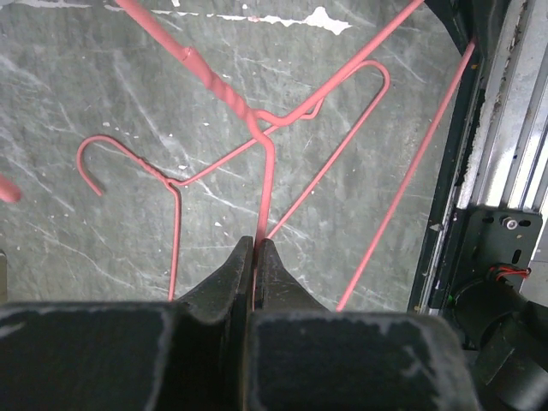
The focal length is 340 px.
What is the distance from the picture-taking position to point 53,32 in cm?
29.9

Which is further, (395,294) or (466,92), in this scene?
(395,294)

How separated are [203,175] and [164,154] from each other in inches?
1.67

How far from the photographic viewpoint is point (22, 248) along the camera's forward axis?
368 mm

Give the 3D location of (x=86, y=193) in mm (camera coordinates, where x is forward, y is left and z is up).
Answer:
(344, 192, 15)

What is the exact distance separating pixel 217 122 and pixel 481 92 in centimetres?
24.1

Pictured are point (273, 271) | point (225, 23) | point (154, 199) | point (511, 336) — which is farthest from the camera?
point (154, 199)

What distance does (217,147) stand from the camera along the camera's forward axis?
0.322 meters

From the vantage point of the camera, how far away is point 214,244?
0.353m

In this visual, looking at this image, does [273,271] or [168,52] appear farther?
[168,52]

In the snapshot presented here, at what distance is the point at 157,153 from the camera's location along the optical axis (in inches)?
12.89

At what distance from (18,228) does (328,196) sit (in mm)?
334

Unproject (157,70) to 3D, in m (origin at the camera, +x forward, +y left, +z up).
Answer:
(0.304, 0.106, 0.125)

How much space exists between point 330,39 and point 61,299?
40.0 cm

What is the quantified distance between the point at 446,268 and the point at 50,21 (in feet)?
1.458

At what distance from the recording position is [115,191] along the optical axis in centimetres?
34.2

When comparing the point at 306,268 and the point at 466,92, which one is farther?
the point at 306,268

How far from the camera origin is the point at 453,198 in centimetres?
32.8

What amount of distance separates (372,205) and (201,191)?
0.561ft

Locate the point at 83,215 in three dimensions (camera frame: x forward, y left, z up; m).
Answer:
(0.352, 0.200, -0.008)

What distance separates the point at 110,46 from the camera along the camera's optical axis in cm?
30.0

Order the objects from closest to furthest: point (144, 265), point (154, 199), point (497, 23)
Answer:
point (497, 23) → point (154, 199) → point (144, 265)

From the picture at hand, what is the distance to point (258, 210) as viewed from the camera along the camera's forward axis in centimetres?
34.0
